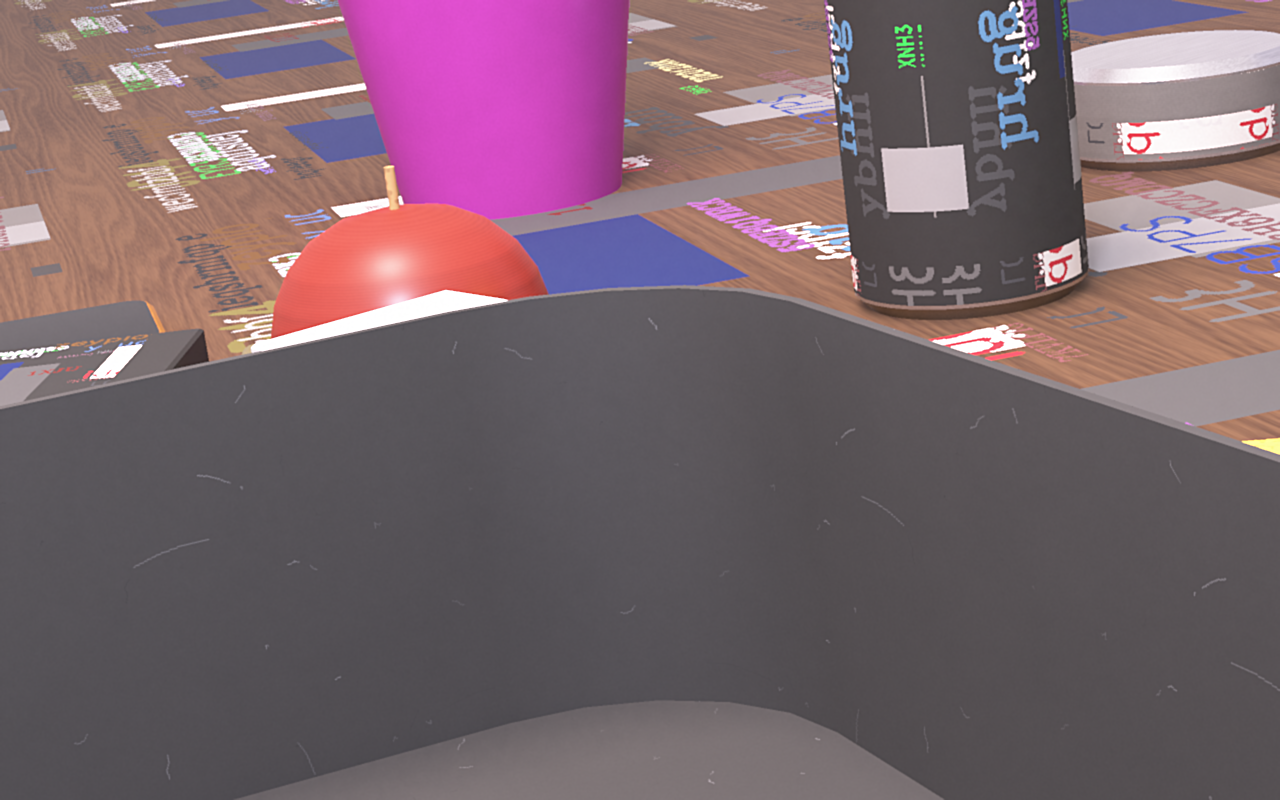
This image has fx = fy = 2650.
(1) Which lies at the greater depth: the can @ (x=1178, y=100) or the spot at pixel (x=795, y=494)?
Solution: the can @ (x=1178, y=100)
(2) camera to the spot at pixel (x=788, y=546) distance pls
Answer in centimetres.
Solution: 44.1 centimetres
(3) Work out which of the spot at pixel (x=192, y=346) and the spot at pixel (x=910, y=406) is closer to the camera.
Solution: the spot at pixel (x=910, y=406)
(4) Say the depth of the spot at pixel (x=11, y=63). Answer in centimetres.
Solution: 170.2 centimetres
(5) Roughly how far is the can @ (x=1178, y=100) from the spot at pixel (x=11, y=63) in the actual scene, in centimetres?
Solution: 101.4 centimetres
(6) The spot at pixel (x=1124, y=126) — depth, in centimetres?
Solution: 88.9 centimetres
